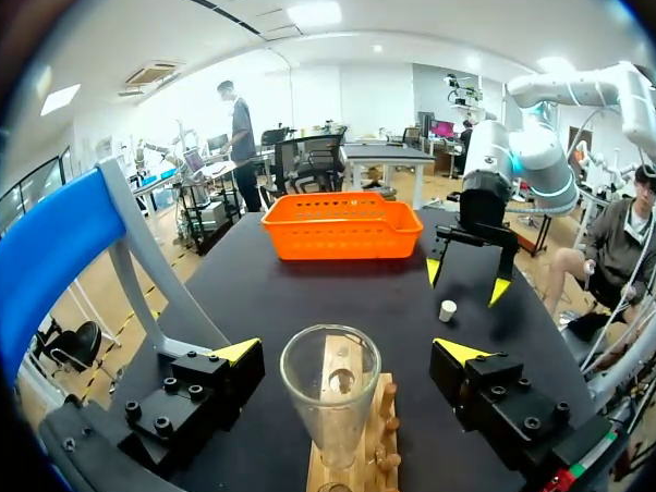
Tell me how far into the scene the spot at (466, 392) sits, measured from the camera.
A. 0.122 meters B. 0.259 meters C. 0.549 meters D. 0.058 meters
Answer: D.
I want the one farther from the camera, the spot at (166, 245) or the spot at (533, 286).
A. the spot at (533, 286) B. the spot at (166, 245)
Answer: B.
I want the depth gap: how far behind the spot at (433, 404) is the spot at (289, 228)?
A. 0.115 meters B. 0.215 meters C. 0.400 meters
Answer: B.
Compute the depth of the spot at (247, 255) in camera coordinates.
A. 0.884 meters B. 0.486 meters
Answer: B.
